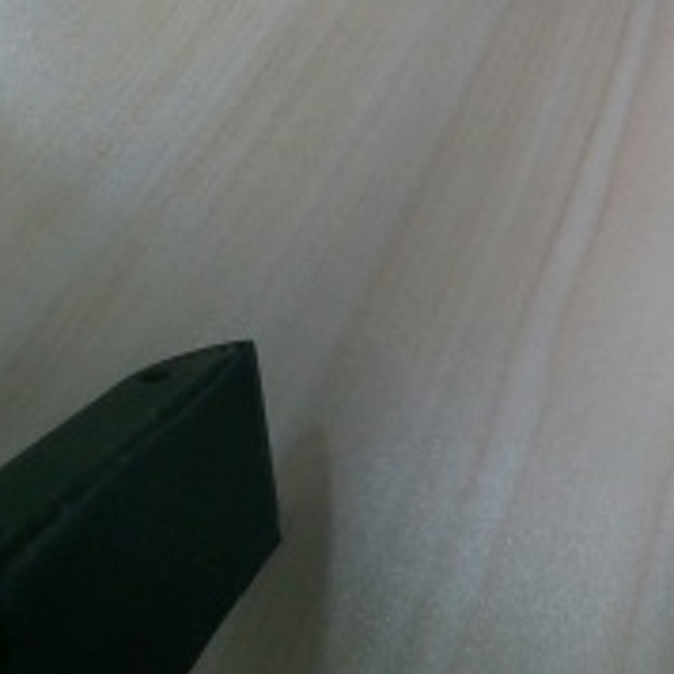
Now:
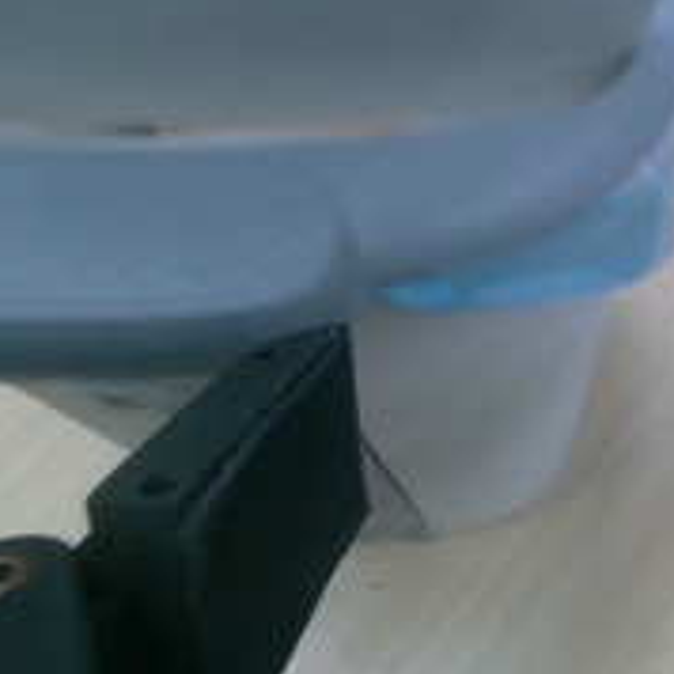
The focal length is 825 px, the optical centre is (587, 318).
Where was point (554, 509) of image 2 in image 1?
out of view
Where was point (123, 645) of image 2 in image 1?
on the gripper
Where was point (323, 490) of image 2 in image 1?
on the gripper
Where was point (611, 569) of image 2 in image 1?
out of view
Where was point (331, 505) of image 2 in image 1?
on the gripper
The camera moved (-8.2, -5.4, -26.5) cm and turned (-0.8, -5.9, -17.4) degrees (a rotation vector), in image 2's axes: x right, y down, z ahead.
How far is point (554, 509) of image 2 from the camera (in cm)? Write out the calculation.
Match in image 1: out of view, so can't triangulate
Estimated depth ≈ 35.5 cm
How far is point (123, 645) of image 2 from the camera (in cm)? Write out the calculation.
Match in image 1: it moves with the camera, so can't triangulate
Estimated depth ≈ 6.1 cm
